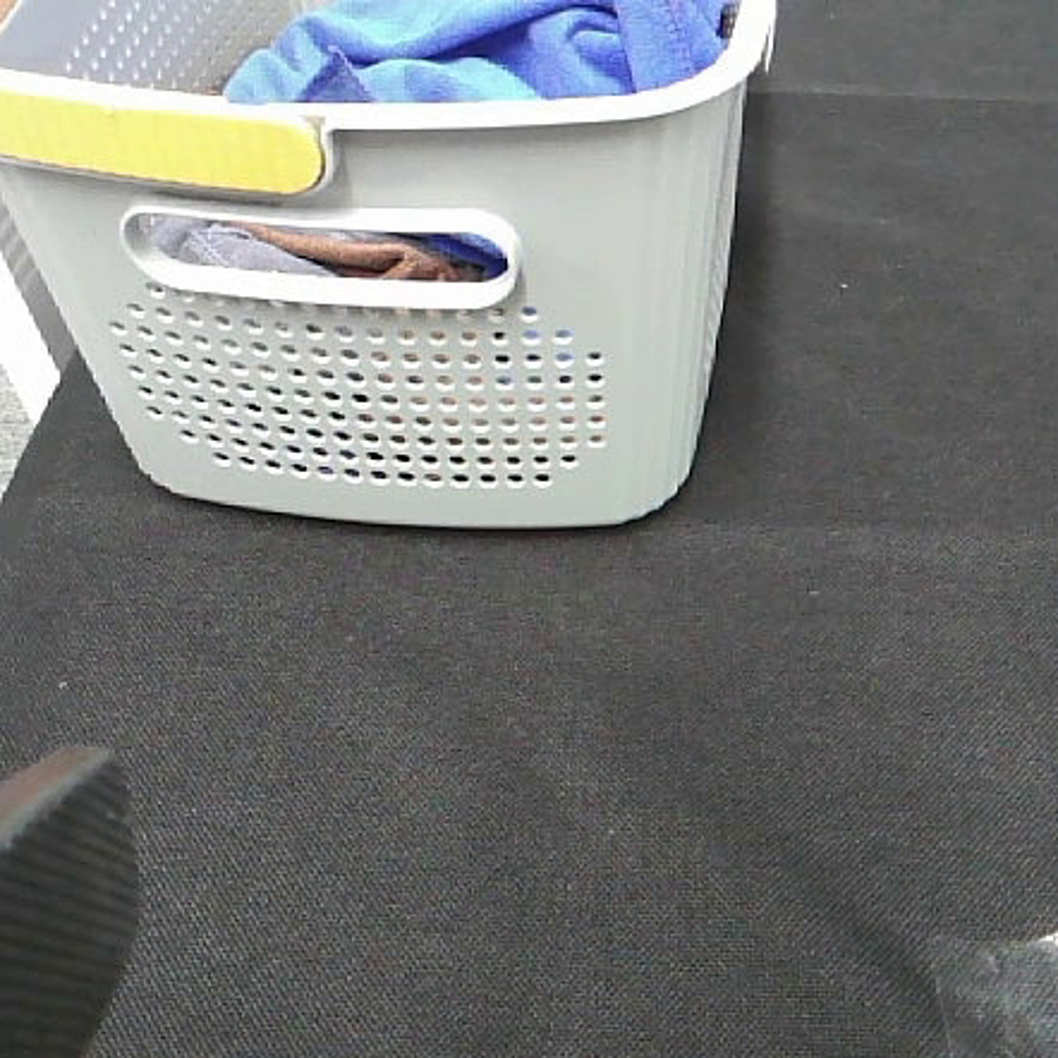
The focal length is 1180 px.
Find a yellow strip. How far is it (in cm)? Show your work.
Location: (238, 154)
Edges: (108, 172), (118, 108)
Size in pixels = √((118 − 108)² + (172 − 108)²) = 65 px
Real size ≈ 1.9 cm
Depth = focal length × real size ÷ size in pixels = 1180 × 1.9 ÷ 65 = 34.5 cm
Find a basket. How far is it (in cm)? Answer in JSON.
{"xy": [530, 396], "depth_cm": 40.6}
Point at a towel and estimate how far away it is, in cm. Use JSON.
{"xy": [355, 49], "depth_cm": 58.2}
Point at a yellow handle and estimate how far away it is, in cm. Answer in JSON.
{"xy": [173, 137], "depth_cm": 32.7}
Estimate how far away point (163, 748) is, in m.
0.41
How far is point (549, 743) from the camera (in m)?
0.41
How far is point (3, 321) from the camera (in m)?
0.59
